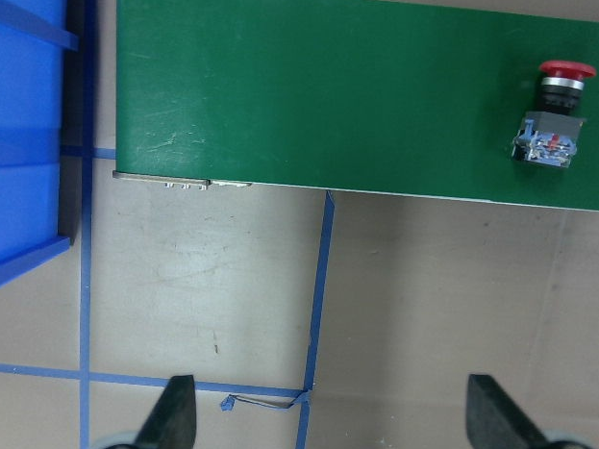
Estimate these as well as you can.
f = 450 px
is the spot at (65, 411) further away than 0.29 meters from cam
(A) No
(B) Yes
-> B
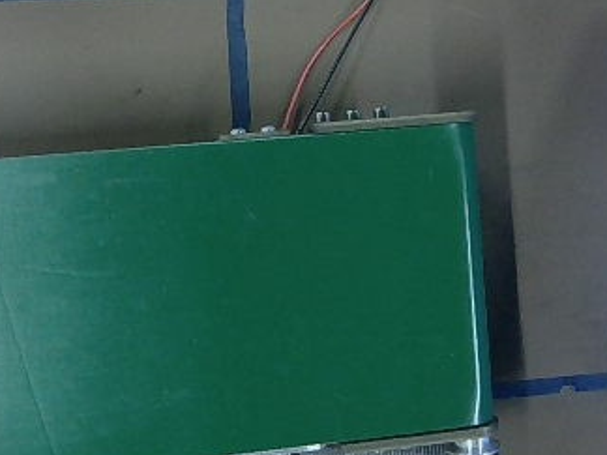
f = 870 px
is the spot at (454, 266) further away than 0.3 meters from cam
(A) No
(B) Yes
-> B
